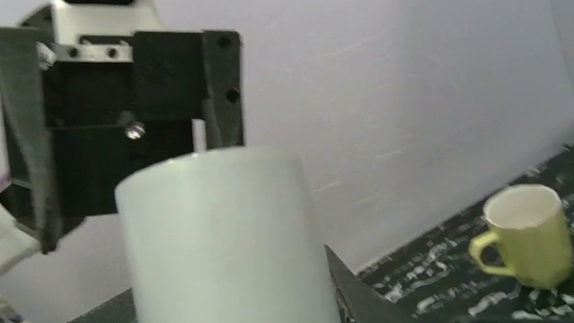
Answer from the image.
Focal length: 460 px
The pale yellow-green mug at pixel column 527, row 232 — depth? 51.8cm
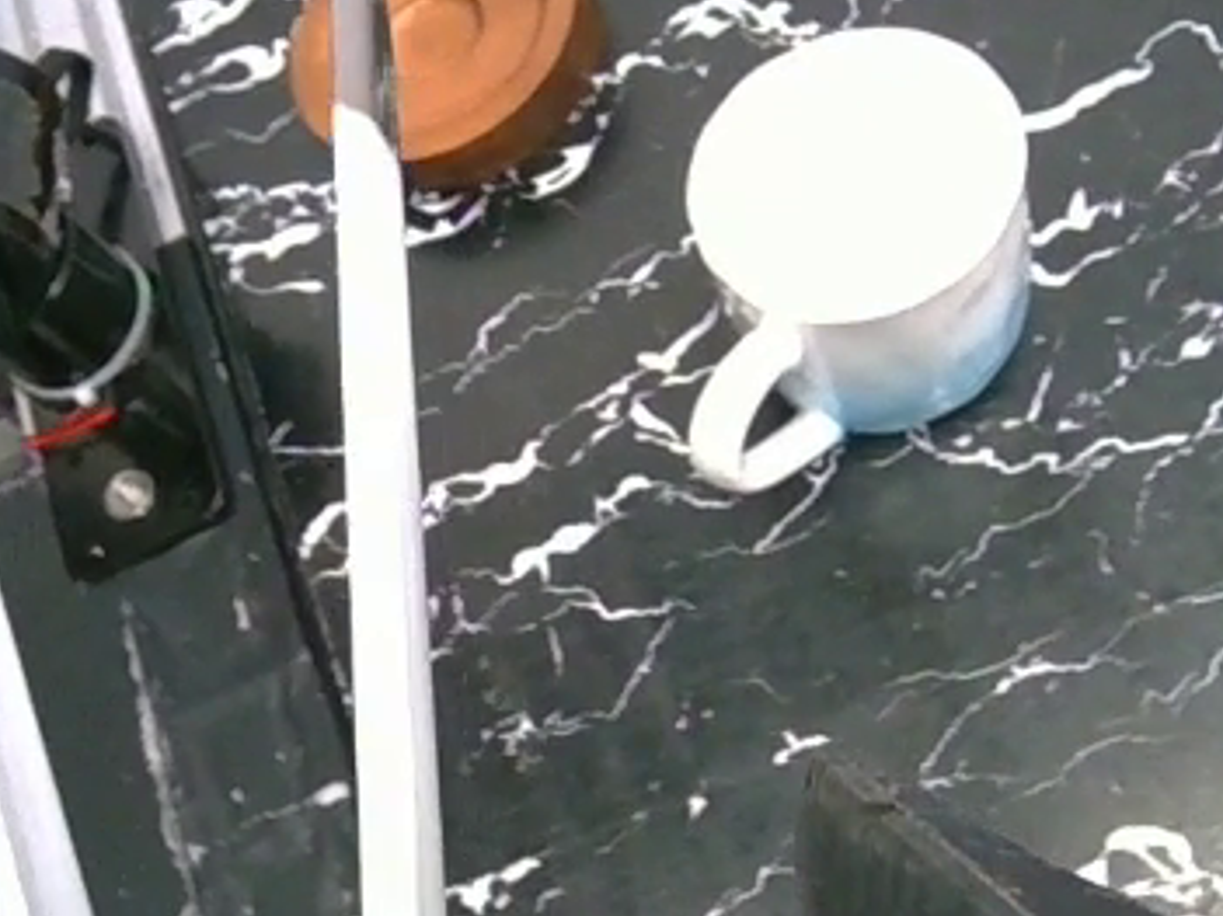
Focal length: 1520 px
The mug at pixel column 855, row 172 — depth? 39.7cm
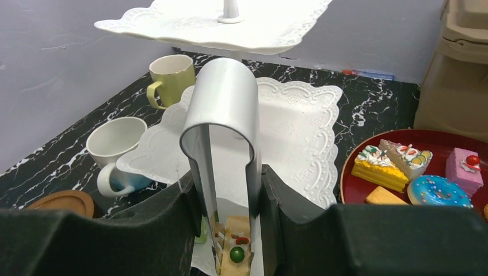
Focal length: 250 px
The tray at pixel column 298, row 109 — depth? 29.9cm
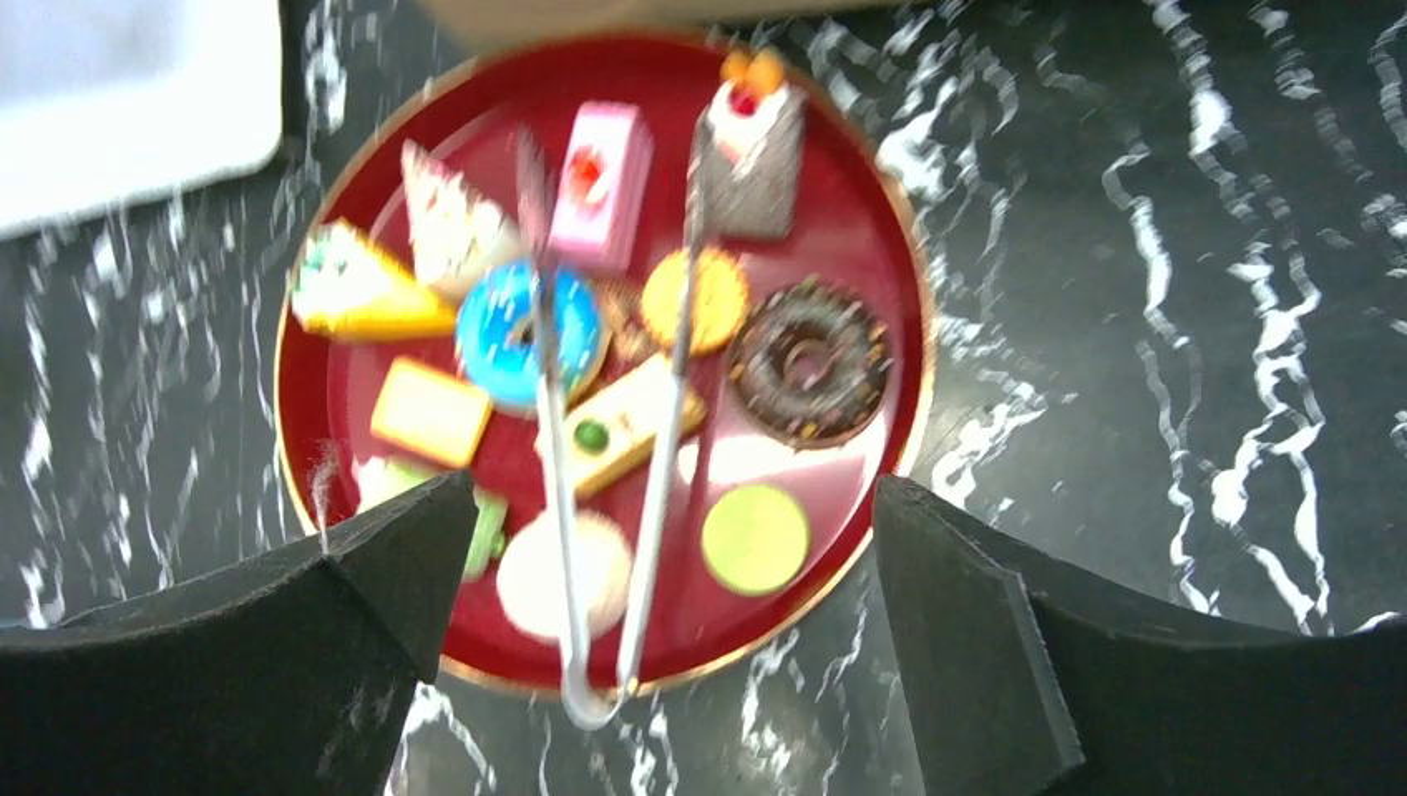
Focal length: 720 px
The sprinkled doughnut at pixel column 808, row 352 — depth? 29.6cm
